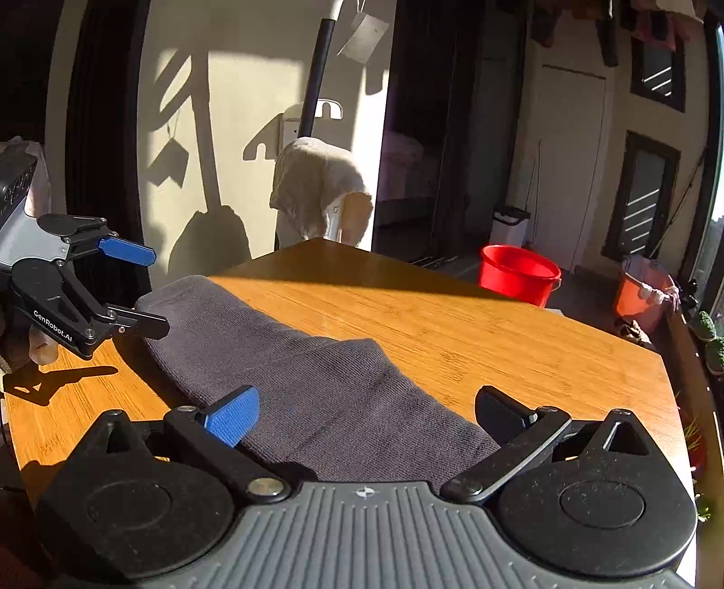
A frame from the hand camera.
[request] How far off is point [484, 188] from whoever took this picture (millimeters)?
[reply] Approximately 2077 millimeters.
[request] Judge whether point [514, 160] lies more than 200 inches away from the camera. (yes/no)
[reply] No.
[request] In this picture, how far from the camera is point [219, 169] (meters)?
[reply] Approximately 0.668 meters.
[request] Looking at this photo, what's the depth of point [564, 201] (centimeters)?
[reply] Approximately 201.7 centimeters.
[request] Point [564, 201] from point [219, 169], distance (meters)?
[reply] Approximately 2.244 meters.
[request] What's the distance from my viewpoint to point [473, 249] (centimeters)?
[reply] Approximately 227.9 centimeters.
